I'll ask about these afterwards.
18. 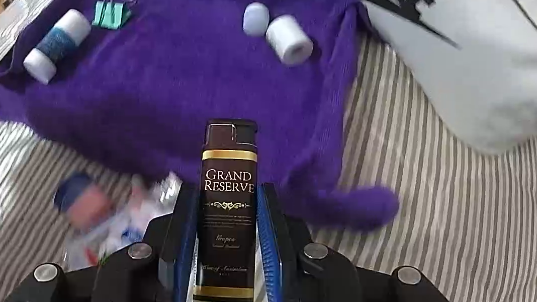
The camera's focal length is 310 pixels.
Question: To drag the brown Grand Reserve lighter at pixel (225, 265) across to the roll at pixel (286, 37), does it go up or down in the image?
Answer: up

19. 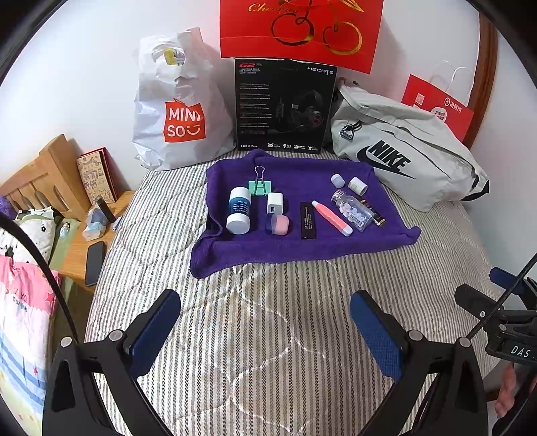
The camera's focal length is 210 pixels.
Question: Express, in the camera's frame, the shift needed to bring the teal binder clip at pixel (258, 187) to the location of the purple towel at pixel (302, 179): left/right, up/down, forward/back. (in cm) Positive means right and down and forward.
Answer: (+9.1, -2.6, +3.8)

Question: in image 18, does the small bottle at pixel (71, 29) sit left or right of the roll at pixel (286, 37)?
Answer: left

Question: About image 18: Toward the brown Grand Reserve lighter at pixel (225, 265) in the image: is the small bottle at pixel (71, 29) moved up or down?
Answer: down

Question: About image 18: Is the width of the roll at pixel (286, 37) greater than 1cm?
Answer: Yes.

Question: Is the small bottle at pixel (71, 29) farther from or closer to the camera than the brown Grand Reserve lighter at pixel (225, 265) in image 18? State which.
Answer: farther

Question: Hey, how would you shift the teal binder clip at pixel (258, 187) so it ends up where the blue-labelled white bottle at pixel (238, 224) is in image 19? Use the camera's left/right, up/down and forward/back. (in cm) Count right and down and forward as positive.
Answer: (-2.8, +7.3, -6.8)

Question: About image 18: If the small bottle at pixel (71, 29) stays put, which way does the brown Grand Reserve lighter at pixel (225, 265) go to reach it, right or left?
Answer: left

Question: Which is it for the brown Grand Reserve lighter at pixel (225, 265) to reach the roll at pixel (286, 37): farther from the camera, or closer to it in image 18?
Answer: farther

